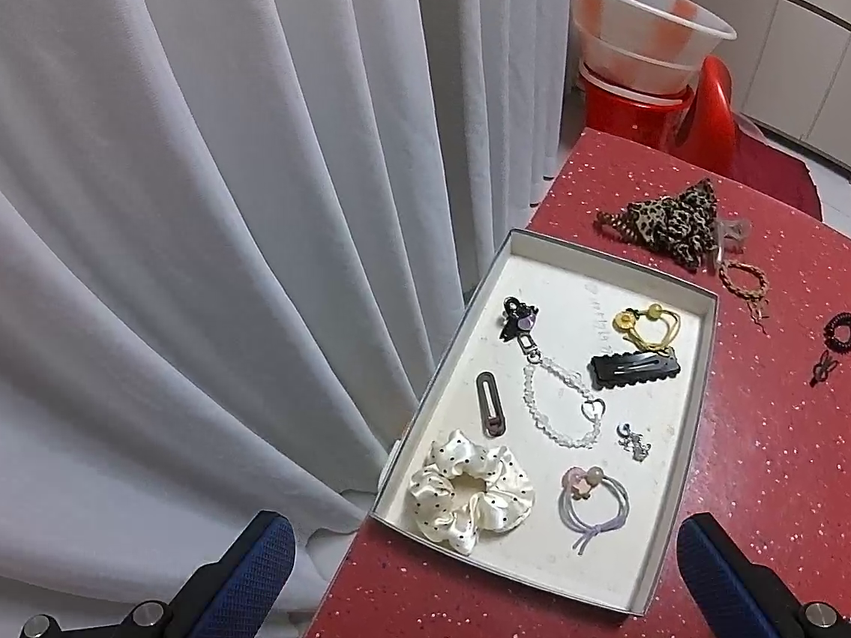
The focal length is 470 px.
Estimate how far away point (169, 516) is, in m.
0.42
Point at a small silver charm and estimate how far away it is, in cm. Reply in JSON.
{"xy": [631, 440], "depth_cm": 36.5}
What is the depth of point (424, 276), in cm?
68.9
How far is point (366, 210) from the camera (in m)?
0.47
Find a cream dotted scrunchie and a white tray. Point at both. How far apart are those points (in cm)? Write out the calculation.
Cream dotted scrunchie: at (507, 498), depth ~ 33.2 cm
White tray: at (577, 288), depth ~ 43.3 cm
Difference across the image ~ 18.9 cm
Depth difference = 43.3 - 33.2 = 10.1 cm
Total distance = sqrt(difference across the image**2 + depth difference**2) = sqrt(18.9**2 + 10.1**2) = 21.4 cm
